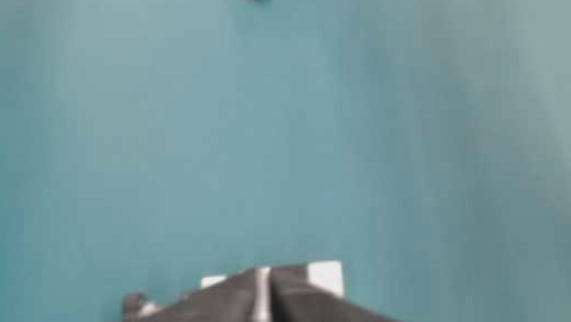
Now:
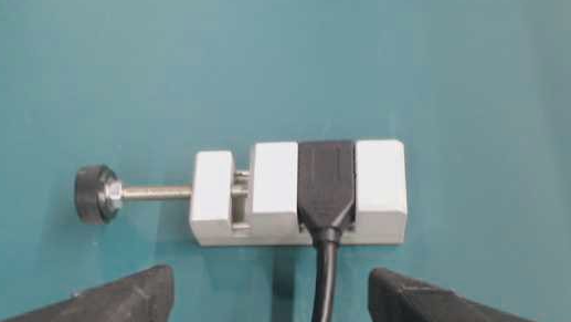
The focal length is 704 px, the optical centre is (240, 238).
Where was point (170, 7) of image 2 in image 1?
[173, 164]
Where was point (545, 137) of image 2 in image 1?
[437, 248]
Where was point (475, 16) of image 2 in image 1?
[388, 160]
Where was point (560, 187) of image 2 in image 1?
[448, 283]
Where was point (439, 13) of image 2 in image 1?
[363, 159]
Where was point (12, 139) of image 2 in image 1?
[70, 273]
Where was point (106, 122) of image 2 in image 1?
[136, 255]
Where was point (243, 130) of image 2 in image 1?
[232, 255]
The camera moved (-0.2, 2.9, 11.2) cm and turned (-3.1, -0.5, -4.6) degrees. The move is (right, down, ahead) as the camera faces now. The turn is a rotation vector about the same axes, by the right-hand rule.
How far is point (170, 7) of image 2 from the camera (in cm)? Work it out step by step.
In image 1: (173, 164)
Lens distortion: small
With the camera's turn undone = (173, 164) rotated by (3.1, 0.5, 4.6) degrees = (186, 120)
Parallax in y = 120 - 7 = 113 px
Pixels from centre = 120 - 238 = -118 px
Depth = (focal length * move down - pixels from centre * move ahead) / parallax = (704 * 2.9 - (-118) * 11.2) / 113 = (2041.6 - (-1321.6)) / 113 = 3363.2 / 113 = 29.8 cm
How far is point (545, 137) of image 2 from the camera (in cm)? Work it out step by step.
In image 1: (437, 248)
Lens distortion: small
With the camera's turn undone = (437, 248) rotated by (3.1, 0.5, 4.6) degrees = (444, 226)
Parallax in x = 444 - 545 = -101 px
Pixels from centre = 444 - 240 = 204 px
Depth = (focal length * move right - pixels from centre * move ahead) / parallax = (704 * (-0.2) - 204 * 11.2) / (-101) = (-140.8 - 2284.8) / (-101) = -2425.6 / (-101) = 24.0 cm
